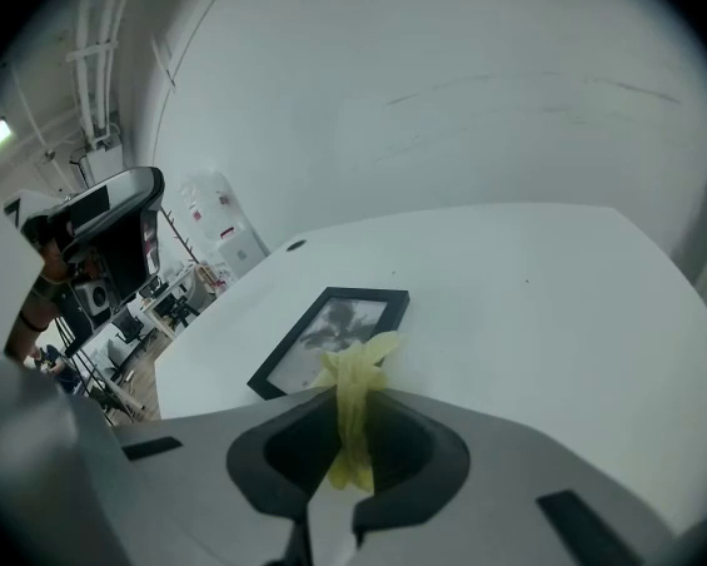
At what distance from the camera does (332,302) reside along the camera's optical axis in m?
0.237

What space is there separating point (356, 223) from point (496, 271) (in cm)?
40.5

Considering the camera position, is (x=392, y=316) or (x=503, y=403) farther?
(x=392, y=316)

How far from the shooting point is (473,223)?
0.294 m

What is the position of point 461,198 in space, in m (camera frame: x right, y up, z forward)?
(0.367, 0.294, 0.570)

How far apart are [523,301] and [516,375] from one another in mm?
80

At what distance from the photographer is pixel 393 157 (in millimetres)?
591

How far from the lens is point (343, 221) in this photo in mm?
862

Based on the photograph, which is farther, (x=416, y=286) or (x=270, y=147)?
(x=270, y=147)

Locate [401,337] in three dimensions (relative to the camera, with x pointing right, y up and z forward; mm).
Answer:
(44, -51, 170)

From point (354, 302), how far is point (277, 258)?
0.402 metres

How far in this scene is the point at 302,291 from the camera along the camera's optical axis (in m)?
0.314

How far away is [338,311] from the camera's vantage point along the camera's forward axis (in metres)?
0.219

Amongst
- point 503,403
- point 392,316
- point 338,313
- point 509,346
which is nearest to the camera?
point 503,403

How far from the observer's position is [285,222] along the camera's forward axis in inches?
41.12

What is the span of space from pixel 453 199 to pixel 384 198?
258mm

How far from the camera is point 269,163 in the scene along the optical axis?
2.725ft
